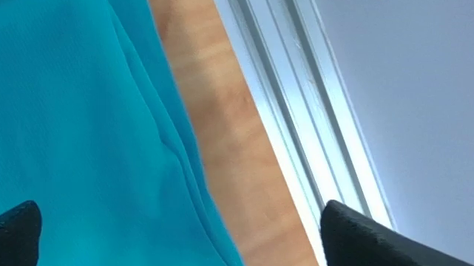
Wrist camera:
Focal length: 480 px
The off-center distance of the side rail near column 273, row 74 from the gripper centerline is 0.04 m to the right.
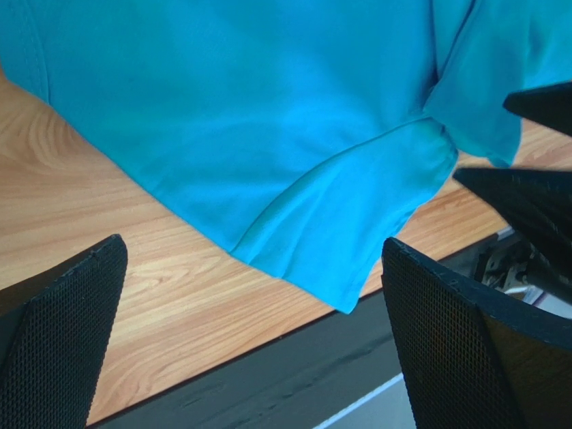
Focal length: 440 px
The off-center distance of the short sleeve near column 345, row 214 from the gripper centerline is 0.06 m to the right.
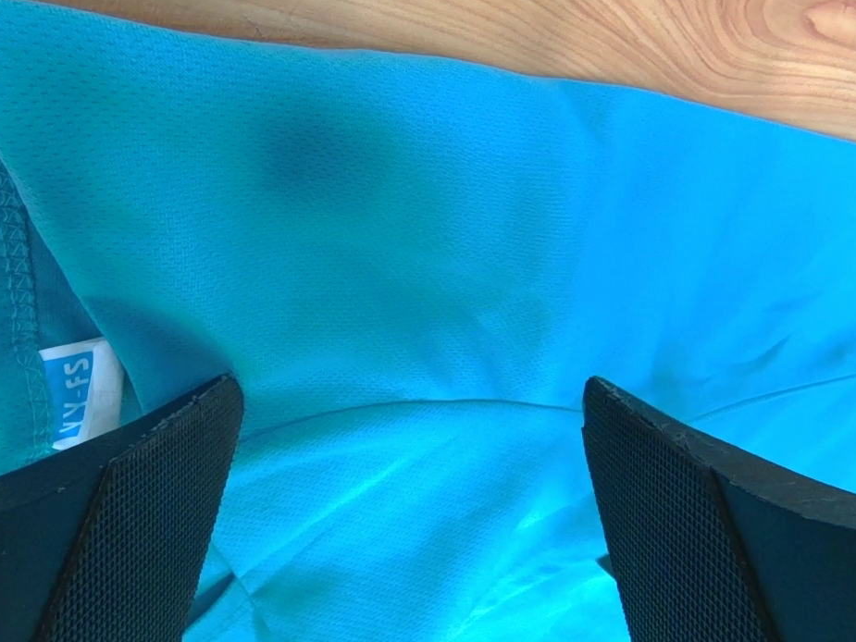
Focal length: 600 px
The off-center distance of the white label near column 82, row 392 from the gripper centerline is 0.07 m to the left.
